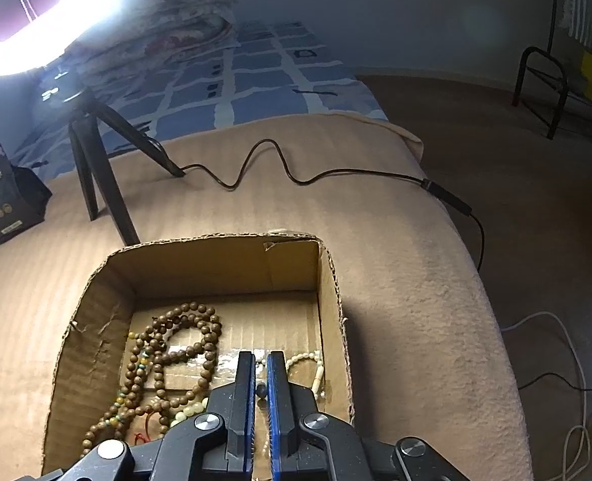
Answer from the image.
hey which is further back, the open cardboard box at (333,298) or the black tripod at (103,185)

black tripod

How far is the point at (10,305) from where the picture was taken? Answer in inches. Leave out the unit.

10.1

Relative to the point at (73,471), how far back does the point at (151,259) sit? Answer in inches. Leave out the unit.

6.6

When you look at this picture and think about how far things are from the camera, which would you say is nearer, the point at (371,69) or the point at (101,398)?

point at (101,398)

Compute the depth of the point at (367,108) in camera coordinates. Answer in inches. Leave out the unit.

18.7

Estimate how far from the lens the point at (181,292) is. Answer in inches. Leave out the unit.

9.3

